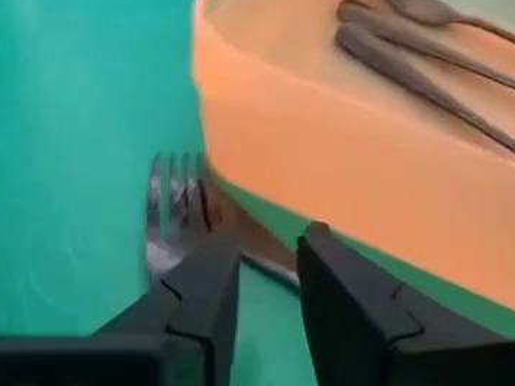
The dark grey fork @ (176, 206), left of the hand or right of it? left
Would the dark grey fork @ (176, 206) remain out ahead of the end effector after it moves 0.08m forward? no
